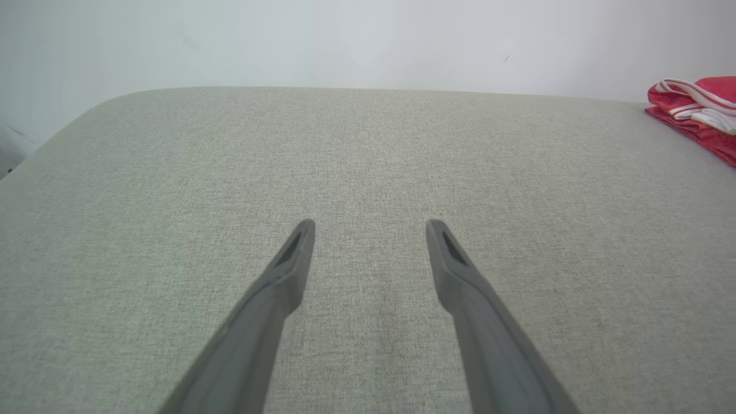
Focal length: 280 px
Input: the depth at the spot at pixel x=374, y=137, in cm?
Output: Roughly 26.7 centimeters from the viewpoint.
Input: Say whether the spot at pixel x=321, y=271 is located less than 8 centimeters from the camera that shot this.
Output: No
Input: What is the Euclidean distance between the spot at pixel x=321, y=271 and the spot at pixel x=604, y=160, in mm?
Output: Roughly 279 millimeters.
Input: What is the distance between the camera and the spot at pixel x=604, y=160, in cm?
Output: Estimated at 25.7 centimeters.
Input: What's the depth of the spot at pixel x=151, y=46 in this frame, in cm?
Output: About 46.8 centimeters from the camera.
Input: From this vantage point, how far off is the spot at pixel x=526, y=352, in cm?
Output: It's about 5.5 centimeters away.
